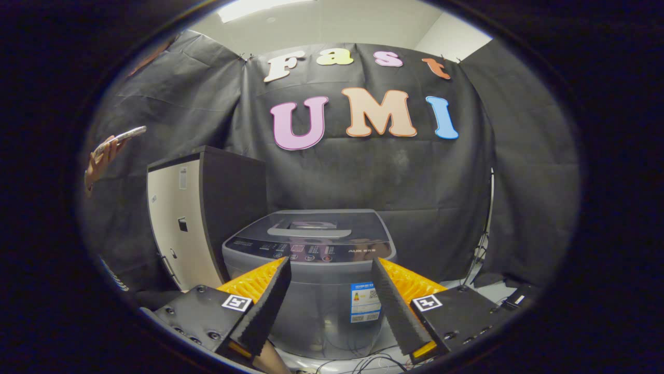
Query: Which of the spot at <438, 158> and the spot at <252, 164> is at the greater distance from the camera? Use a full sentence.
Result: Between the spot at <438, 158> and the spot at <252, 164>, the one lying at greater depth is the spot at <438, 158>.
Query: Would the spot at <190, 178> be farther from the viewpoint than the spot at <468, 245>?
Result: No
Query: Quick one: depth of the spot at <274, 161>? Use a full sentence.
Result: The picture puts the spot at <274, 161> at a depth of 774 millimetres.
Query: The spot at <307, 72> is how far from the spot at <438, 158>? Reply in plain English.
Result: Straight-line distance, the spot at <438, 158> to the spot at <307, 72>: 851 millimetres.
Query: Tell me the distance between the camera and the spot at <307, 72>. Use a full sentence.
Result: The spot at <307, 72> has a depth from the camera of 685 millimetres.
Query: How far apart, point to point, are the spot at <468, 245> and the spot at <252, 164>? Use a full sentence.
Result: The spot at <468, 245> and the spot at <252, 164> sit about 1138 millimetres from each other.
